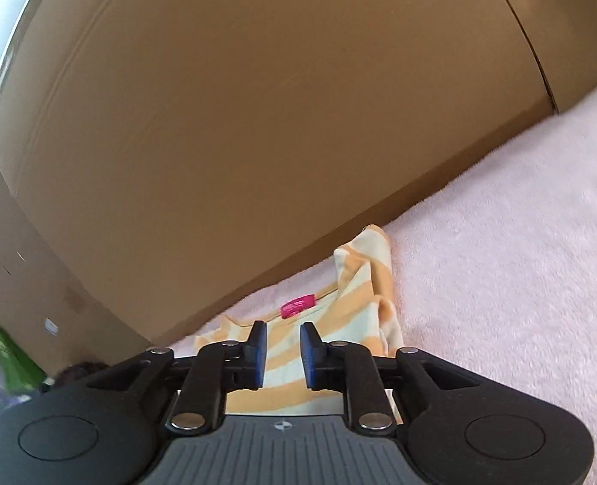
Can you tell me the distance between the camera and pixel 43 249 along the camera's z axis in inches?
15.24

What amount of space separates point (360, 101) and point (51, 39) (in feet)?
1.140

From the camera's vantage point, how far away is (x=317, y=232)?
328mm

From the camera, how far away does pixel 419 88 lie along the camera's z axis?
0.764 feet

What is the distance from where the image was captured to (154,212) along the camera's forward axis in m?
0.326

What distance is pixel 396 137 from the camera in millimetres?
262

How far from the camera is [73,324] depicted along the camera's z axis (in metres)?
0.556

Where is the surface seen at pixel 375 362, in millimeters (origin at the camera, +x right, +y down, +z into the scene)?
(23, 36, 89)

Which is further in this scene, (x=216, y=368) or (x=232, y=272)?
(x=232, y=272)

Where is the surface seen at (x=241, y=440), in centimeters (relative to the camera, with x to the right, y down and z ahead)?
(-1.0, 3.6, 4.9)

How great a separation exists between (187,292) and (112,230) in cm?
12.9

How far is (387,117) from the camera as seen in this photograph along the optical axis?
0.824 feet

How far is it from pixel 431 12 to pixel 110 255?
0.451 m

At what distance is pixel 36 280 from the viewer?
0.499 meters

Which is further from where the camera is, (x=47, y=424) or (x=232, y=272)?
(x=232, y=272)

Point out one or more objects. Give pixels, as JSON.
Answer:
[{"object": "label", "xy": [297, 305]}]

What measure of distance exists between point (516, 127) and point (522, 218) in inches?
5.15
